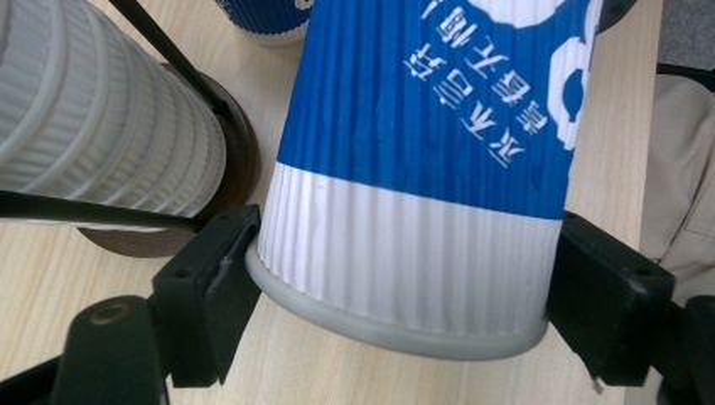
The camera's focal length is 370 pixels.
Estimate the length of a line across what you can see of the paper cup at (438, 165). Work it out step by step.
Actual size ~ 5.4 cm
Endpoints: (282, 138), (566, 187)
Size in the image = sqrt((566 - 282)**2 + (187 - 138)**2) = 288 px
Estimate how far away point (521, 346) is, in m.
0.068
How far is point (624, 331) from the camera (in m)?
0.068
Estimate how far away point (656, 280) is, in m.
0.066
